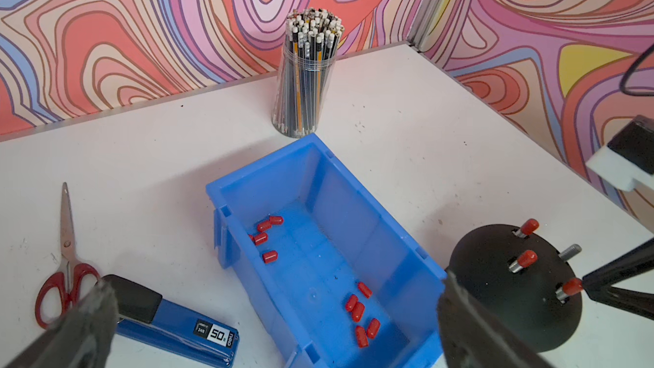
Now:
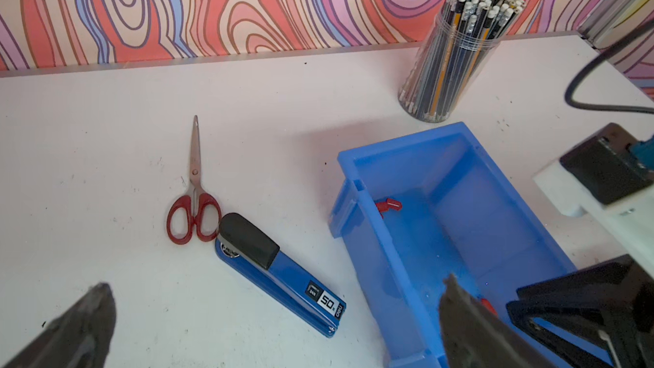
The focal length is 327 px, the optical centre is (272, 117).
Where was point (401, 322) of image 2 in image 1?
[283, 329]
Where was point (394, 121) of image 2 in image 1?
[270, 143]
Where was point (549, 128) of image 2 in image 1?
[395, 122]
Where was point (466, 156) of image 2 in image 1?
[320, 162]
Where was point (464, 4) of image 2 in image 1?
[297, 34]
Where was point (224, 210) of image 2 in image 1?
[102, 275]
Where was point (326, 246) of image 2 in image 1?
[217, 279]
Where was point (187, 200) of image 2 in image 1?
[60, 276]
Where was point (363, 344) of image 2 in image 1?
[261, 364]
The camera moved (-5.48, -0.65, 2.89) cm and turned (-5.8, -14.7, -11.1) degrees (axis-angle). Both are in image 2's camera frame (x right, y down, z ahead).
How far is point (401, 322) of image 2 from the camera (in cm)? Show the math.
Match in image 1: (283, 329)
Lens distortion: small, but non-square pixels can throw off triangulation
Depth by eye ≈ 27.9 cm
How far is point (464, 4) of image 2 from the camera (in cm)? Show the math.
Match in image 1: (297, 34)
Lens distortion: small, but non-square pixels can throw off triangulation
Depth by eye ≈ 38.0 cm
